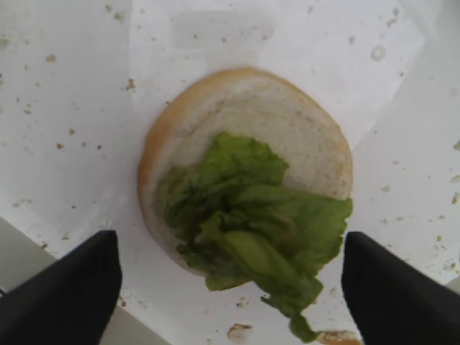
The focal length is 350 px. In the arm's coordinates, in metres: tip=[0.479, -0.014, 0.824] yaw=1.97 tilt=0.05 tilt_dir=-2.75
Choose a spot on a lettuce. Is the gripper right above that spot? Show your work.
Lettuce: at (245, 228)
Where the gripper would land: (231, 258)
Gap right in the image ≈ 0.005 m
Gap up in the image ≈ 0.007 m
Image right, in the arm's axes = (cos(yaw), sin(yaw)) = (cos(1.97), sin(1.97)) = (-0.389, 0.921)
Image up, in the arm's axes = (-sin(yaw), cos(yaw)) = (-0.921, -0.389)
Move = gap right × image right + gap up × image up = 0.005 × (-0.389, 0.921) + 0.007 × (-0.921, -0.389) = (-0.008, 0.002) m
Goal = tip + move = (0.479, -0.014) + (-0.008, 0.002) = (0.471, -0.012) m
Length of the move = √((-0.008)² + 0.002²) = 0.008 m
Lined up (within 0.02 m)? 0.008 < 0.02, so yes
